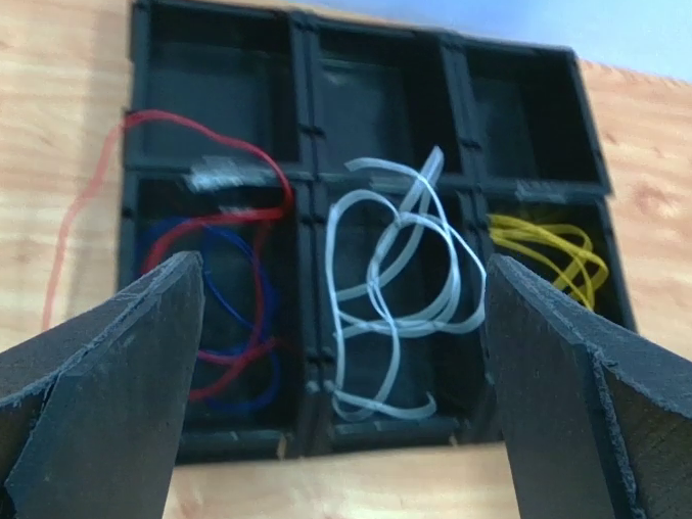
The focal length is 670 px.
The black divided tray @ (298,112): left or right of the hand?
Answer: Left
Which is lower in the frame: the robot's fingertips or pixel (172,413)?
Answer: Pixel (172,413)
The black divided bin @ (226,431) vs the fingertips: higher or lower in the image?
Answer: Lower
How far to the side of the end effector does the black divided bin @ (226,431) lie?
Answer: Left: 7.3 centimeters
